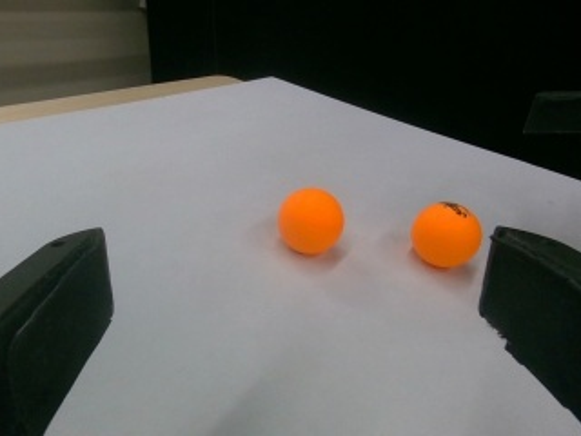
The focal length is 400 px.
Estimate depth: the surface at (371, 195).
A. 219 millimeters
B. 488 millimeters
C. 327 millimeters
C.
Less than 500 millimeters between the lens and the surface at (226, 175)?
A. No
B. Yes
B.
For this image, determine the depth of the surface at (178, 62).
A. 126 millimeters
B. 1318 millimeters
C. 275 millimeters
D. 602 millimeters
B.
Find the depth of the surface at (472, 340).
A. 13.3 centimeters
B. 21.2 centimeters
B.
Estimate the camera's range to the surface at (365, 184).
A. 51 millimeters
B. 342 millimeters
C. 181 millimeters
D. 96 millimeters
B.
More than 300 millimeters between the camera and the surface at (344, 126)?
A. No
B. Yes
B.
